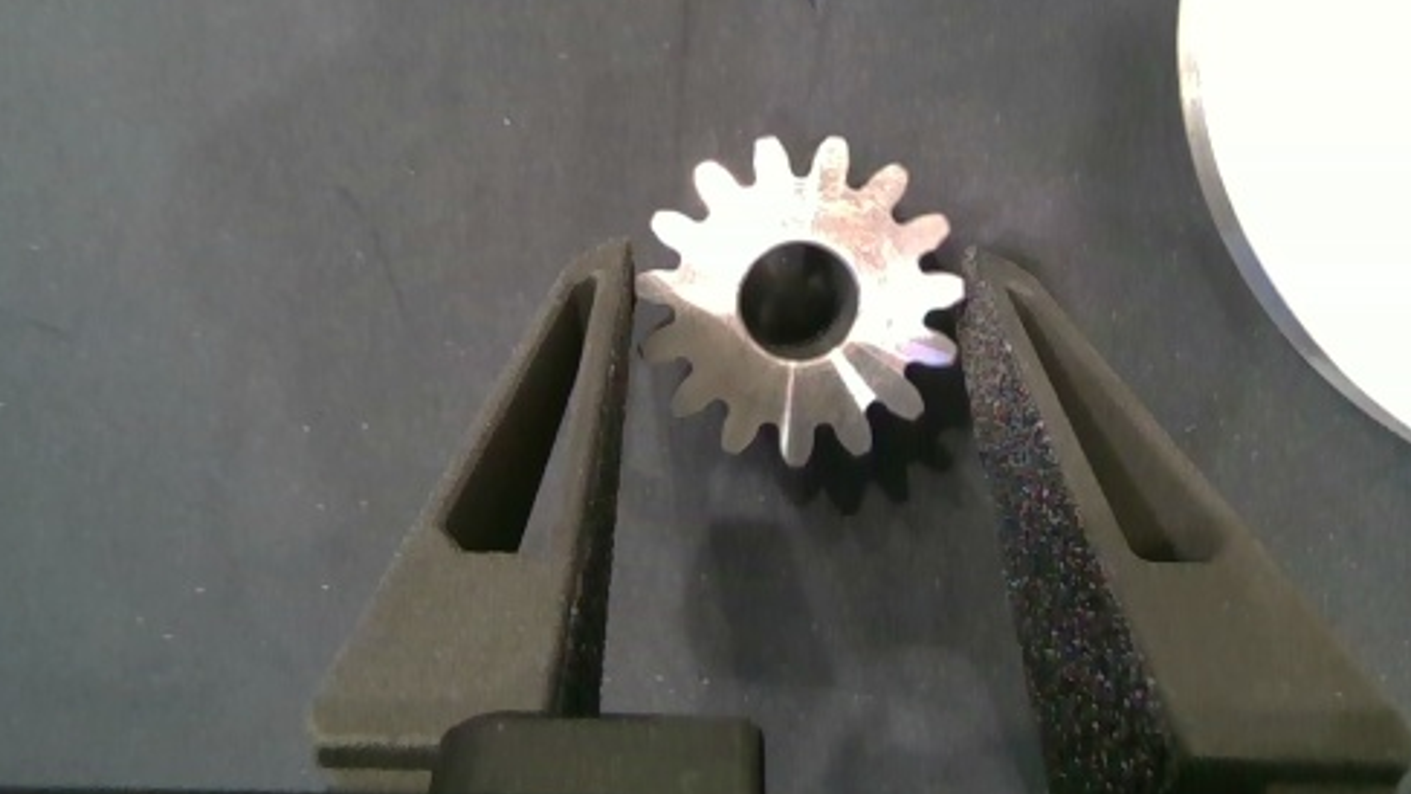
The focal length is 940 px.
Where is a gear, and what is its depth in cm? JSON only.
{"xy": [804, 360], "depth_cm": 12.1}
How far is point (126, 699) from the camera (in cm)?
15.4
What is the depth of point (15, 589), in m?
0.16
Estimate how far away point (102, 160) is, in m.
0.16
